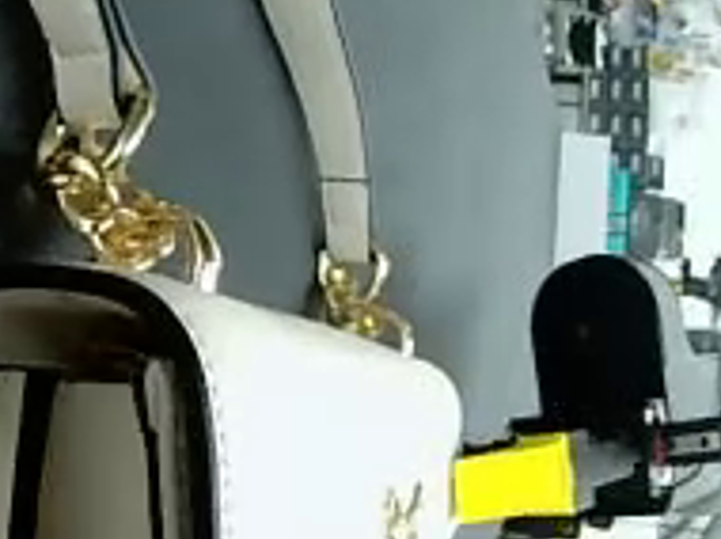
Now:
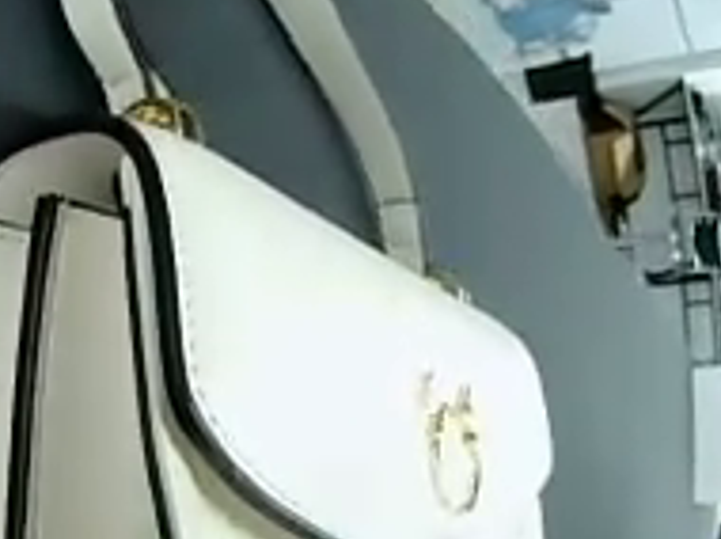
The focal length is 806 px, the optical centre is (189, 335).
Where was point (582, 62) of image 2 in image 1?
out of view
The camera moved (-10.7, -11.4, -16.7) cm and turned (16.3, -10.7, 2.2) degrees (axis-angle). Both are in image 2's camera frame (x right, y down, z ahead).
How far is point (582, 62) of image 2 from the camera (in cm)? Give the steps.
In image 1: out of view, so can't triangulate
Depth by eye ≈ 374.2 cm
